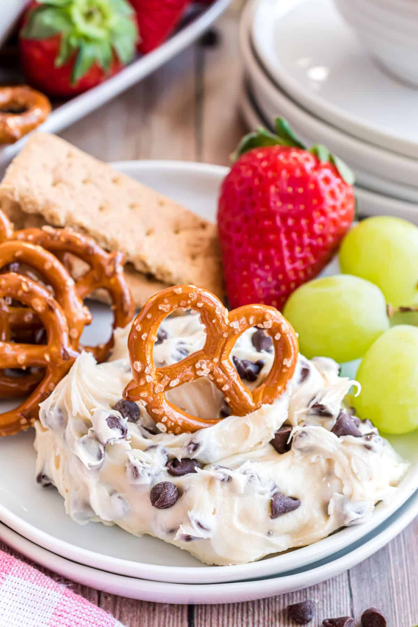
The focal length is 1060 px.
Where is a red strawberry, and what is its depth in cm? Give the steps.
Location: (281, 216)
Edge pixels: (255, 302), (300, 142)
Apparent size = √((300 − 255)² + (302 − 142)²) = 166 px
Real size ≈ 5.5 cm
Depth = focal length × real size ÷ apparent size = 1060 × 5.5 ÷ 166 = 35.1 cm
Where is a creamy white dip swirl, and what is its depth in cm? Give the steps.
Location: (218, 453)
Edge pixels: (37, 435), (399, 478)
Apparent size = √((399 − 37)² + (478 − 435)²) = 365 px
Real size ≈ 9.8 cm
Depth = focal length × real size ÷ apparent size = 1060 × 9.8 ÷ 365 = 28.5 cm
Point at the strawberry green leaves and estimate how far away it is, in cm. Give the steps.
Location: (291, 141)
Edge pixels: (246, 134), (352, 172)
Apparent size = √((352 − 246)² + (172 − 134)²) = 113 px
Real size ≈ 3.9 cm
Depth = focal length × real size ÷ apparent size = 1060 × 3.9 ÷ 113 = 36.6 cm
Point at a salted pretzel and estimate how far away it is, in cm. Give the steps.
Location: (206, 357)
Edge pixels: (131, 366), (297, 344)
Apparent size = √((297 − 131)² + (366 − 344)²) = 167 px
Real size ≈ 4.6 cm
Depth = focal length × real size ÷ apparent size = 1060 × 4.6 ÷ 167 = 29.2 cm
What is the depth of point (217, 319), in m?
0.285
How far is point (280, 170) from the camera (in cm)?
35.1
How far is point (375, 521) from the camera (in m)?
0.285
